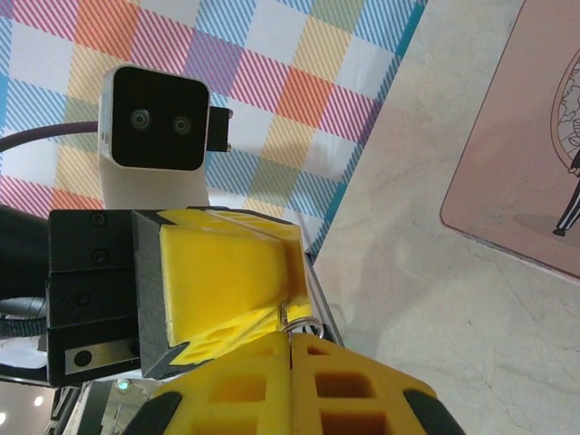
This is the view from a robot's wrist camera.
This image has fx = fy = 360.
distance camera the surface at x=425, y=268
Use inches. about 15.7 inches
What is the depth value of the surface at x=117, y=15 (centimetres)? about 56.7 centimetres
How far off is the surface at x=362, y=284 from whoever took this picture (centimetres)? about 52.1 centimetres
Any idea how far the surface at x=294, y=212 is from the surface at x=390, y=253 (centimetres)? about 30.9 centimetres
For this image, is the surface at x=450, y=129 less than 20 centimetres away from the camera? no
